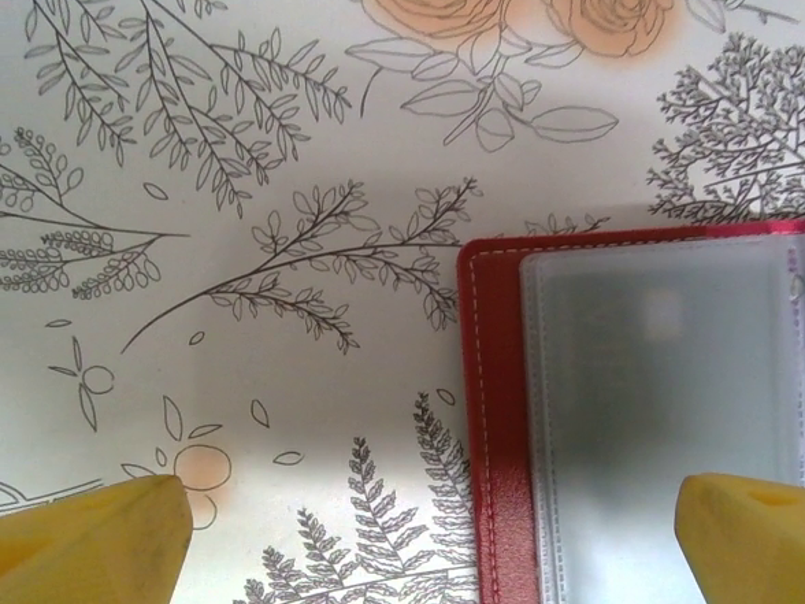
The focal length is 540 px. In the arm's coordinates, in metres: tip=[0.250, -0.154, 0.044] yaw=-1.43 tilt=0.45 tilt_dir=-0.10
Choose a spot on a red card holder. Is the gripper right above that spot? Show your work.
Red card holder: at (488, 266)
Where the gripper would land: (436, 445)
Gap right in the picture ~ 0.013 m
Gap up in the picture ~ 0.042 m
Picture right, in the arm's axes = (cos(yaw), sin(yaw)) = (cos(-1.43), sin(-1.43)) = (0.140, -0.990)
Picture up, in the arm's axes = (-sin(yaw), cos(yaw)) = (0.990, 0.140)
Move = gap right * picture right + gap up * picture up = 0.013 * (0.140, -0.990) + 0.042 * (0.990, 0.140) = (0.043, -0.007) m
Goal = tip + move = (0.250, -0.154) + (0.043, -0.007) = (0.293, -0.161) m
Distance to move = sqrt(0.043**2 + (-0.007)**2) = 0.044 m
Lined up (within 0.02 m)? 0.044 >= 0.02, so no
